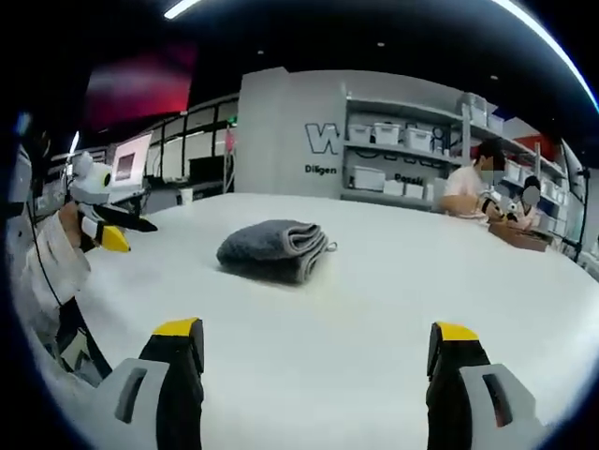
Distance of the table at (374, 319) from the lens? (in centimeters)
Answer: approximately 24.2 cm
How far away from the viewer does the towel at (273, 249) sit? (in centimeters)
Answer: approximately 30.3 cm
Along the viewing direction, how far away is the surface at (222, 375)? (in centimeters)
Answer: approximately 14.5 cm
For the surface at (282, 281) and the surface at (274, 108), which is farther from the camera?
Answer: the surface at (274, 108)
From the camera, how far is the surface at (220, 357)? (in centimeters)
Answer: approximately 16.6 cm
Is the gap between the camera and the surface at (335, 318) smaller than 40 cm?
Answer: yes
